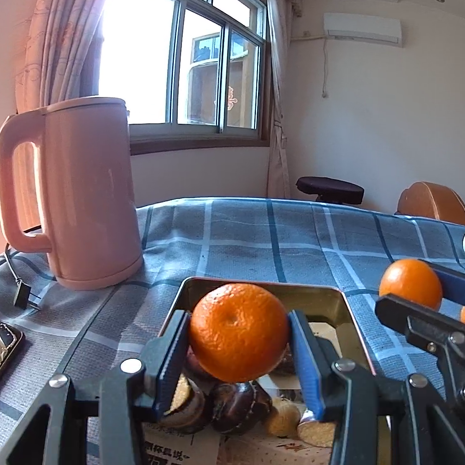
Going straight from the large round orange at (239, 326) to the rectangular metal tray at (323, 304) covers 0.160 meters.
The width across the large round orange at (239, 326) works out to 0.045 meters.
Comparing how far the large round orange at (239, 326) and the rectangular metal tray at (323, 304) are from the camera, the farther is the rectangular metal tray.
